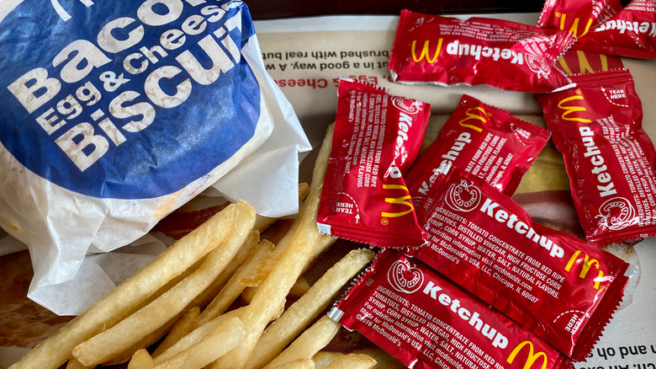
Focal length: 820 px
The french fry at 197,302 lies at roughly 0.265 m from the camera.
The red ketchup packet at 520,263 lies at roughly 0.275 m from the camera.
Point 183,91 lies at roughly 0.261 m from the camera.
